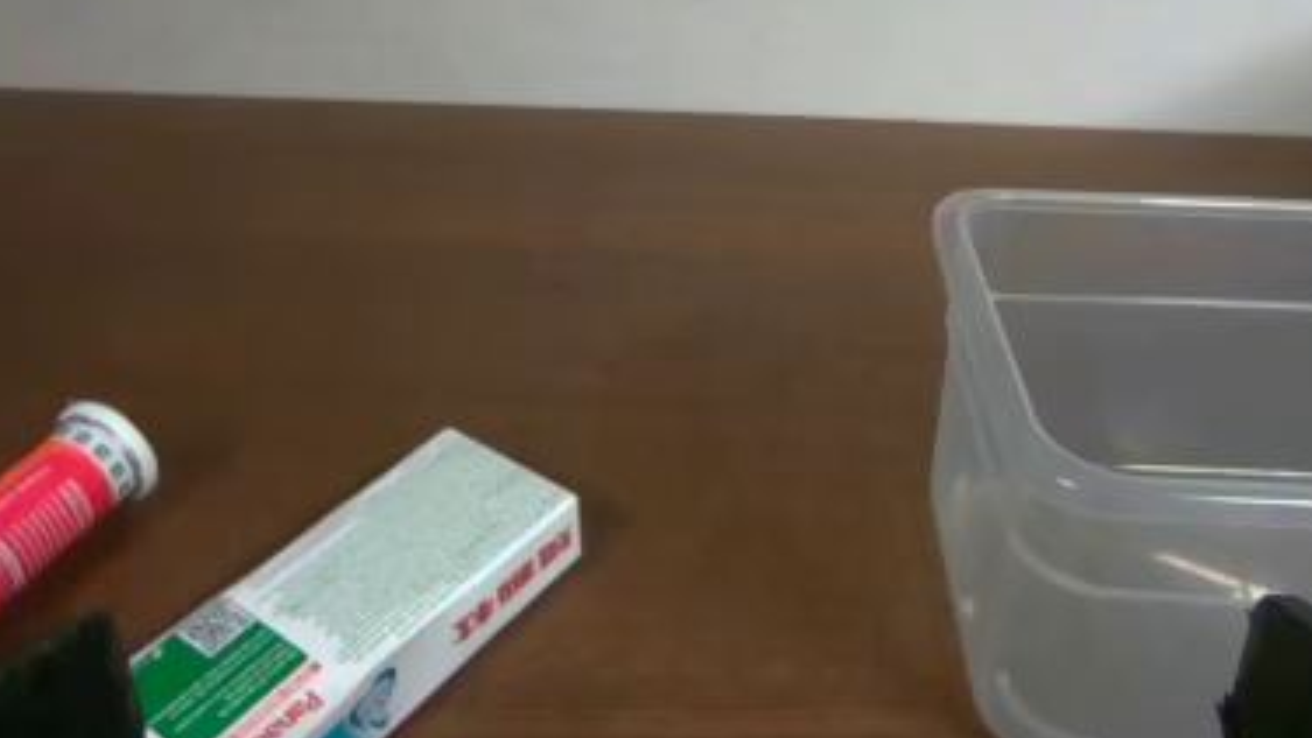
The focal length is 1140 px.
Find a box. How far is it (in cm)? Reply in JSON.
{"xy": [292, 669], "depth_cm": 26.7}
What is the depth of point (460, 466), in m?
0.334
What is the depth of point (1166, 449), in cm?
37.7
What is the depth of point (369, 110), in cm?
62.7
